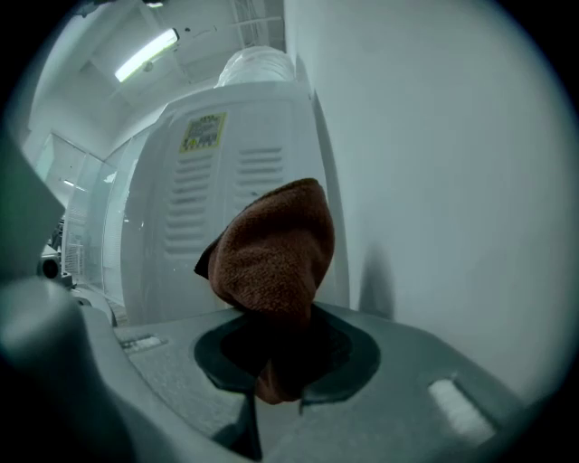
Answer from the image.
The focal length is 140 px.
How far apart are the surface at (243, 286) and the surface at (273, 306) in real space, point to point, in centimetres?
2.1 cm

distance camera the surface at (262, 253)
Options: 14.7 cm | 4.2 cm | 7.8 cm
7.8 cm

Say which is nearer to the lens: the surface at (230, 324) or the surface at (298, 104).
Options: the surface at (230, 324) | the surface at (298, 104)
the surface at (230, 324)

